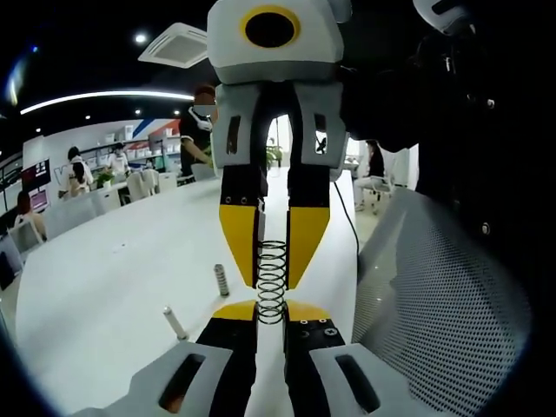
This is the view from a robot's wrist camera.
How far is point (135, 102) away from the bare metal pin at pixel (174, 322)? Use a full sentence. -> Measured in 3D, the distance from point (135, 102) to the bare metal pin at pixel (174, 322) is 5.89 m.
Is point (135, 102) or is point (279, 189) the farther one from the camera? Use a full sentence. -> Of the pair point (135, 102) and point (279, 189), the one farther out is point (135, 102).
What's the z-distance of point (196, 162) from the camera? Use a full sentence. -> Seen from the camera, point (196, 162) lies at a depth of 1.44 m.
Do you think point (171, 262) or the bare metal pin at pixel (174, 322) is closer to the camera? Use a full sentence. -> Depth-wise, of point (171, 262) and the bare metal pin at pixel (174, 322), the nearer is the bare metal pin at pixel (174, 322).
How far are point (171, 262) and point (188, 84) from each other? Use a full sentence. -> The direct distance between point (171, 262) and point (188, 84) works out to 4.85 m.
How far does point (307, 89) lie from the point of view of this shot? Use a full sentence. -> From where the picture was taken, point (307, 89) is about 0.09 m away.
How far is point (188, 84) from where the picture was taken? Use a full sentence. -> Seen from the camera, point (188, 84) lies at a depth of 3.32 m.
